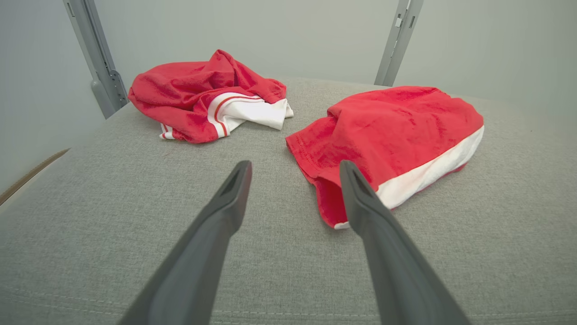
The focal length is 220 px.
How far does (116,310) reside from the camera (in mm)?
161

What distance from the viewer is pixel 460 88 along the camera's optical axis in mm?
821

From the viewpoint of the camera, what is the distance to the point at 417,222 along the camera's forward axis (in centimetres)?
21.9

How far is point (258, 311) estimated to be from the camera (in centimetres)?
16.8

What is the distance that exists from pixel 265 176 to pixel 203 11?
2.303ft

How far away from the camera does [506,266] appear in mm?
198

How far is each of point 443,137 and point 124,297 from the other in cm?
35.3

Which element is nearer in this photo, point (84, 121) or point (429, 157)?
point (429, 157)

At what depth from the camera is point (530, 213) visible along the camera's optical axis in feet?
0.773

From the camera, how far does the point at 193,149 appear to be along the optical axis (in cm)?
26.8

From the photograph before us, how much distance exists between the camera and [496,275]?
7.60 inches

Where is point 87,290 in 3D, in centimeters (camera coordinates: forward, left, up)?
(16.4, 15.8, -10.6)

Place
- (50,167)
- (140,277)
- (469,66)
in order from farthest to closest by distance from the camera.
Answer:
(469,66) > (50,167) > (140,277)

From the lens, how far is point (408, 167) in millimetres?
244

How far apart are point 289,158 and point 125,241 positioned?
0.588 ft

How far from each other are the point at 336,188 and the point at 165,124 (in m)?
0.225

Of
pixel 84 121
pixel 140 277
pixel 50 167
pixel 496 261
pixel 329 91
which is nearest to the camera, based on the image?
pixel 140 277

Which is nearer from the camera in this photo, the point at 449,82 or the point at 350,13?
the point at 350,13

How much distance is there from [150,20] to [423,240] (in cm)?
92.9

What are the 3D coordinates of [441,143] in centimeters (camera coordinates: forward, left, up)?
(25.8, -18.2, 1.5)

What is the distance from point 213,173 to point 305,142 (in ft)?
0.365

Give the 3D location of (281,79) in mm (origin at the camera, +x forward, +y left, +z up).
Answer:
(478, 14, 166)

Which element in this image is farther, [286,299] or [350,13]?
[350,13]
